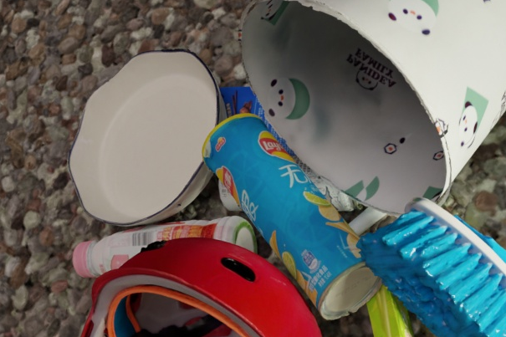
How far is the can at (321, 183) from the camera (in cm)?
79.5
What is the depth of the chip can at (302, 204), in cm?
70.2
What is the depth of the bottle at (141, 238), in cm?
81.2
